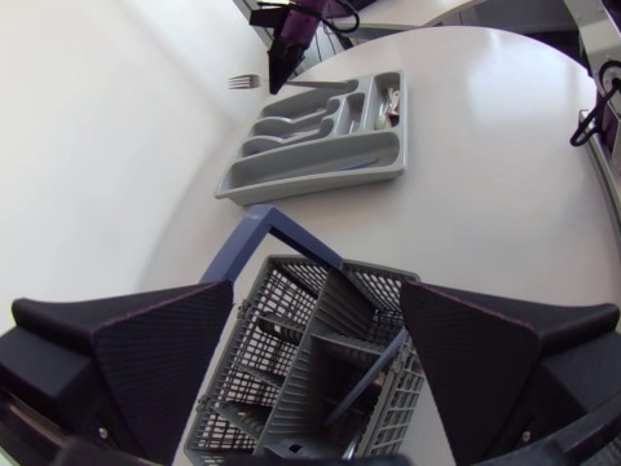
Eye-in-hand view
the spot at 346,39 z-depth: 1216 mm.
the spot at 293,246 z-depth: 196 mm.
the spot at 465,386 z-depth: 63 mm.
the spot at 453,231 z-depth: 315 mm.
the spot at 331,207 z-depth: 440 mm.
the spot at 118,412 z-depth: 43 mm.
